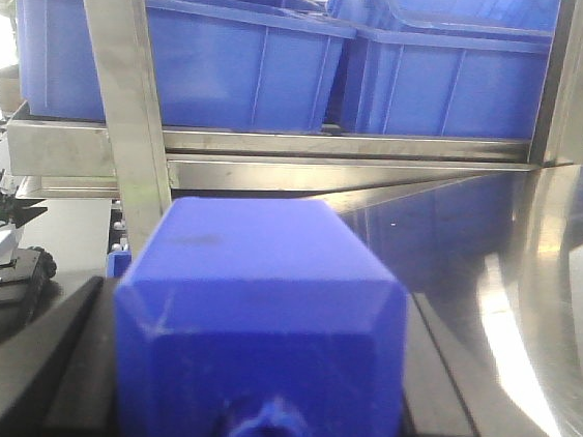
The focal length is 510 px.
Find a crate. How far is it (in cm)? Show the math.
Location: (413, 84)
Edges: (440, 134), (448, 36)
Apparent span = sqrt((448 - 440)**2 + (134 - 36)**2) = 98 px
True span ~ 13.9 cm
Distance from the camera = focal length * true span / apparent span = 510 * 13.9 / 98 = 72.3 cm
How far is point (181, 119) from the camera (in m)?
0.707
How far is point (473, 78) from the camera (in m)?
0.742
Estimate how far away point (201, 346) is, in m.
0.067
